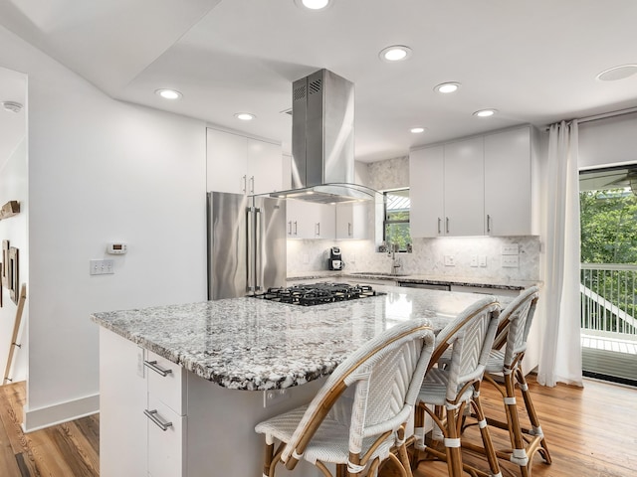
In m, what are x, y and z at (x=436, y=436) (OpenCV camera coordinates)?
(0.71, 1.20, 2.34)

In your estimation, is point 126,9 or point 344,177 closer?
point 126,9

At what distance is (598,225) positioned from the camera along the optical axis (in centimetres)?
373

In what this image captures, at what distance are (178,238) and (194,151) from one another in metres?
0.80

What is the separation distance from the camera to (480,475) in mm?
1922

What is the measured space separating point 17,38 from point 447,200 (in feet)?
12.4

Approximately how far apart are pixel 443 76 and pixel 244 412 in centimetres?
234

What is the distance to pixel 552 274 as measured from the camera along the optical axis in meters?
3.48

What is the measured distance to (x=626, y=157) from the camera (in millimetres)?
3312

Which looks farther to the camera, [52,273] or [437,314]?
[52,273]

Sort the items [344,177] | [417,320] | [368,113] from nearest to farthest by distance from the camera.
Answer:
[417,320], [344,177], [368,113]

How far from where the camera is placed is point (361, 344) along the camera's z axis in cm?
128

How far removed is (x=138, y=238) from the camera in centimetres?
311

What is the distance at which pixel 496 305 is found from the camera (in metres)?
1.55

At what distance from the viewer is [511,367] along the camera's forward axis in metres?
1.93

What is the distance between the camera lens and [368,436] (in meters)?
1.12

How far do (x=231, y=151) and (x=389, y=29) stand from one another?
215 cm

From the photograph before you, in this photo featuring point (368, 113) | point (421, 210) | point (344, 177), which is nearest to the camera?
point (344, 177)

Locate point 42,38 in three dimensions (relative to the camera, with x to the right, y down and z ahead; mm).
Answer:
(-1722, -1250, 2416)

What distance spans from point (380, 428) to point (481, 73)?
232 centimetres

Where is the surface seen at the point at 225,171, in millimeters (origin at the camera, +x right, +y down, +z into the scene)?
(-895, -646, 3729)

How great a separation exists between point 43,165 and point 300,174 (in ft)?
5.68

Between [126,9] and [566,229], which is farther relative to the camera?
[566,229]
